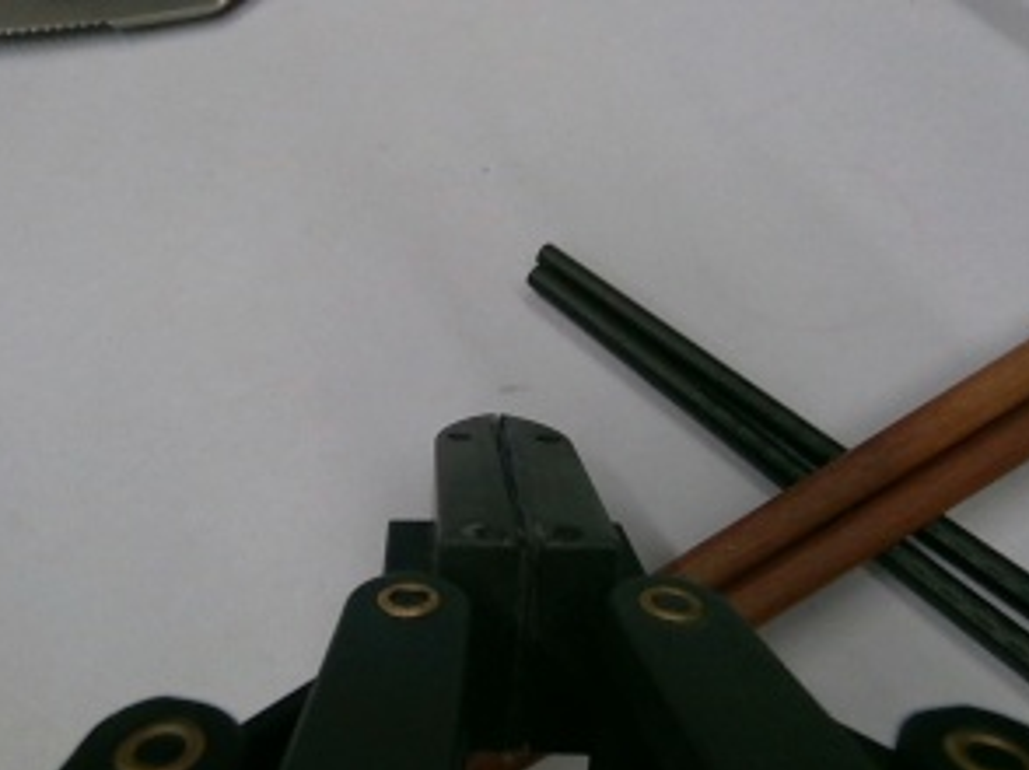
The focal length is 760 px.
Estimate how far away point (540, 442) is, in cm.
9.3
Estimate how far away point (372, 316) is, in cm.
13.9
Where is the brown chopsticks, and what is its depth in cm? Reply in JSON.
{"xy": [939, 435], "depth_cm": 10.9}
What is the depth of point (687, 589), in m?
0.071
